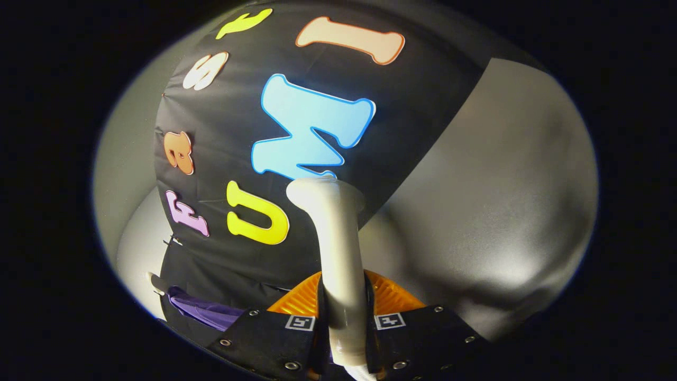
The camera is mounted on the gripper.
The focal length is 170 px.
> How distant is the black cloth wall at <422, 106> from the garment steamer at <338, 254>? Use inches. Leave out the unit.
17.8
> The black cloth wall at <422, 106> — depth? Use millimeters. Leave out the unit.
360
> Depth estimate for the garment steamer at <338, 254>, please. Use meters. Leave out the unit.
0.118
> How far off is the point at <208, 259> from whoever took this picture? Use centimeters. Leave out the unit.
88.8
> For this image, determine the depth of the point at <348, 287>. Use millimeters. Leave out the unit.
101
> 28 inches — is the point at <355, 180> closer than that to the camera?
yes
